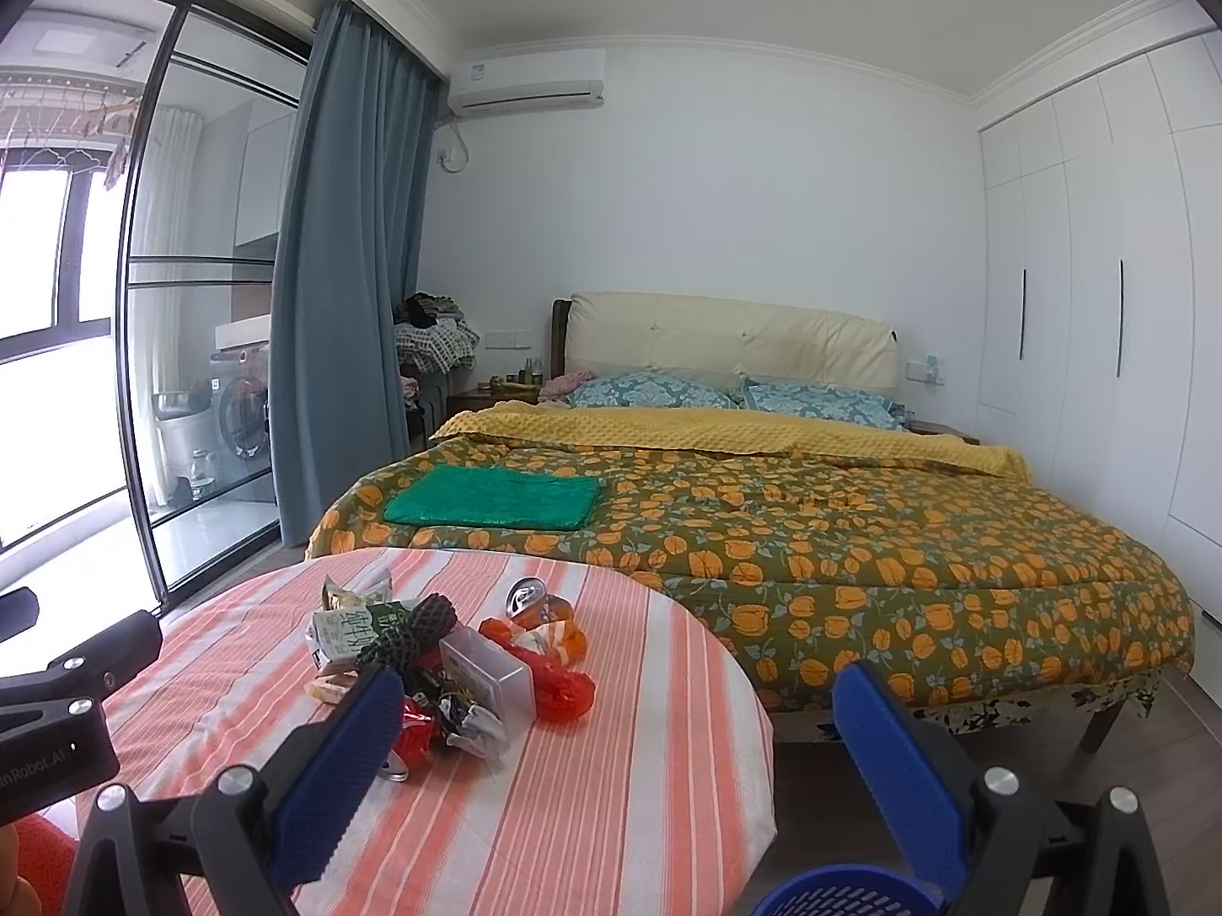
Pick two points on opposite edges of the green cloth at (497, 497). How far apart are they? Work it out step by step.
Real size ≈ 35.0 cm
Edges: (398, 494), (594, 500)
Size in pixels = √((594 - 398)² + (500 - 494)²) = 196 px
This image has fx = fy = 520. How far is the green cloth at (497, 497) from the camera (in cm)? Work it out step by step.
Depth = focal length × real size / size in pixels = 520 × 35.0 / 196 = 92.9 cm
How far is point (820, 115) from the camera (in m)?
1.948
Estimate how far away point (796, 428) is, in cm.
139.7
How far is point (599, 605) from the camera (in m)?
0.605
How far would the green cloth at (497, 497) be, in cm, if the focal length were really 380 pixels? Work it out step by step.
Depth = focal length × real size / size in pixels = 380 × 35.0 / 196 = 67.9 cm
